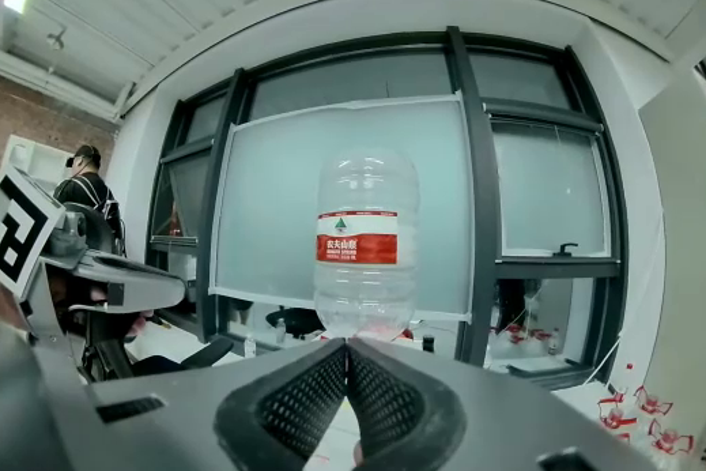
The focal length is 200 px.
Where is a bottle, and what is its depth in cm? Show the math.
Location: (367, 195)
Opposite edges: (316, 243), (416, 246)
Apparent size = sqrt((416 - 316)^2 + (246 - 243)^2) = 100 px
Real size ≈ 20.0 cm
Depth = focal length * real size / apparent size = 200 * 20.0 / 100 = 40.0 cm
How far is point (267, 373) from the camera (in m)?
0.065
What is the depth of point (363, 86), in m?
1.201
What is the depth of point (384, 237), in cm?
37.1
